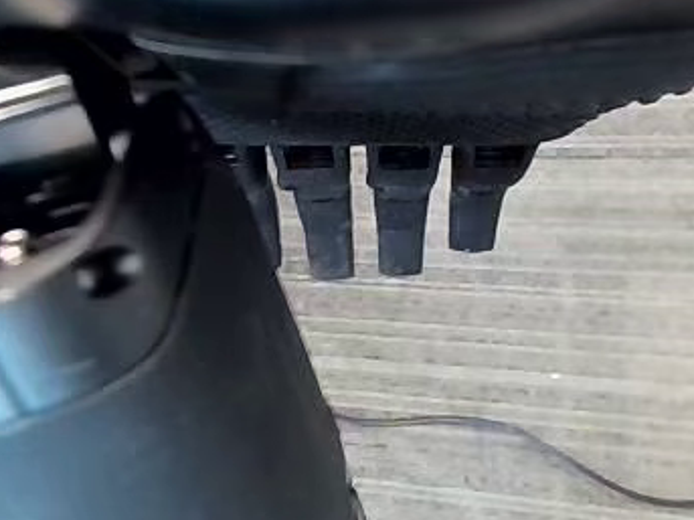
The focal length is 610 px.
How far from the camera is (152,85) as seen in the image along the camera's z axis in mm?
61

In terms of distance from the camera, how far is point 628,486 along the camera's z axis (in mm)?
481

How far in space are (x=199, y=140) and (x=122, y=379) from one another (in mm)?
25

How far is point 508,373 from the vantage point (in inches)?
20.63

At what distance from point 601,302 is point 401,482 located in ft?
0.754

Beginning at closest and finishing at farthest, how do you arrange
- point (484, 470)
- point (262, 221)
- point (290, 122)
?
point (290, 122) → point (262, 221) → point (484, 470)

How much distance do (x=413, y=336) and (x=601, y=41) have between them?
503 mm

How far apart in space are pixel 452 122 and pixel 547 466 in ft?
1.590

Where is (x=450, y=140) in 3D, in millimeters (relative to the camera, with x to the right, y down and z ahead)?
(14, -17, 83)

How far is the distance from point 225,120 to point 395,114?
0.021 meters

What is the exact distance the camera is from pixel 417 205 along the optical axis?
0.147 m

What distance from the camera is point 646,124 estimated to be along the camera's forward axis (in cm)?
54.9

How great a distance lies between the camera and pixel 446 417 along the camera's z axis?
1.735ft

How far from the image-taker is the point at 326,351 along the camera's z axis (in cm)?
57.4

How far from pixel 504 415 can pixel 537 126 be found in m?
0.475

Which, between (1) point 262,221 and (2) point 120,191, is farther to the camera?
(1) point 262,221

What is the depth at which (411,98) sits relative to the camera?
0.231 feet

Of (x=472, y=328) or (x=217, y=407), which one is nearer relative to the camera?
(x=217, y=407)

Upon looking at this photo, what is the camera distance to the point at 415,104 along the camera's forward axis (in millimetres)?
72

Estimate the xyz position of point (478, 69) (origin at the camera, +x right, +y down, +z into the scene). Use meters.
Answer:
(0.014, -0.021, 0.064)

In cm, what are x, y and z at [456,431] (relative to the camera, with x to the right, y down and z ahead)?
(9.3, 14.5, 52.4)

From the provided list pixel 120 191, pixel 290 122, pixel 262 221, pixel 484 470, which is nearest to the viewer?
pixel 120 191

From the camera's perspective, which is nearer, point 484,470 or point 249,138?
point 249,138
